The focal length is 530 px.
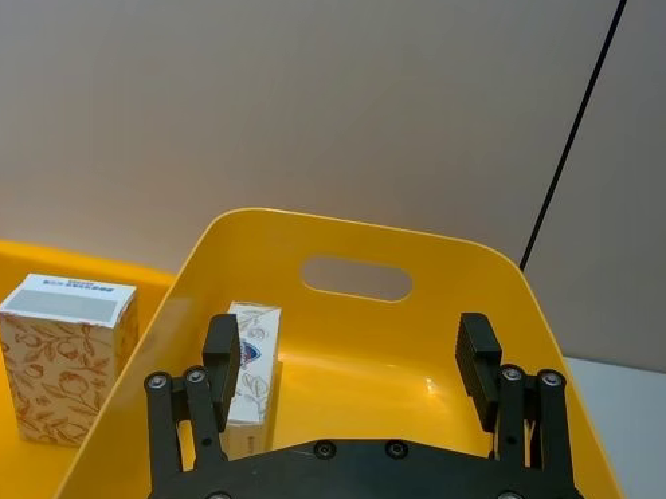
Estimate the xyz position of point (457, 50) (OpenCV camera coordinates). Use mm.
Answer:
(80, -129, 337)

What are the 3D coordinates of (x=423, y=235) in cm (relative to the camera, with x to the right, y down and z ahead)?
(6.1, -1.0, 35.9)

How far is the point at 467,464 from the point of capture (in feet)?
0.40

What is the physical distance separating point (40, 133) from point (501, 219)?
35.9cm

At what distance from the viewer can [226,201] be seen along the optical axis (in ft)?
1.35

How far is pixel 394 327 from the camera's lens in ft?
1.29

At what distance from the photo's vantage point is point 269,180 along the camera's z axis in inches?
15.73

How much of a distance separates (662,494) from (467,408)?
134 mm

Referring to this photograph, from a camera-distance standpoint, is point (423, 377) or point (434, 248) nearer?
point (434, 248)

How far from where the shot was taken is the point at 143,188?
16.28 inches

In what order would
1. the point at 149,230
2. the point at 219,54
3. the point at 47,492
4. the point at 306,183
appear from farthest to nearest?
the point at 149,230
the point at 306,183
the point at 219,54
the point at 47,492

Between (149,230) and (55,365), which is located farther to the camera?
(149,230)

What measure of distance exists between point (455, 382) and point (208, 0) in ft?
1.04

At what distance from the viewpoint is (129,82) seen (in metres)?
0.37

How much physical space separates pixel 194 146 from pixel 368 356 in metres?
0.21

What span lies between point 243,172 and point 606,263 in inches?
11.29

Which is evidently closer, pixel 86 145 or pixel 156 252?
pixel 86 145

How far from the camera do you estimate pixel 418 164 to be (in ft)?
1.25

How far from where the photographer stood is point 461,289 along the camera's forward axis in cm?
37.3

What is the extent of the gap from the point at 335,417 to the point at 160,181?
221 mm

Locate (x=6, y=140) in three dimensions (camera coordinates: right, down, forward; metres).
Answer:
(-0.257, -0.086, 0.401)

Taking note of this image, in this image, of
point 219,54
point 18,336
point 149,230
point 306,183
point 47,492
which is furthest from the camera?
point 149,230

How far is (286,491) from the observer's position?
115mm
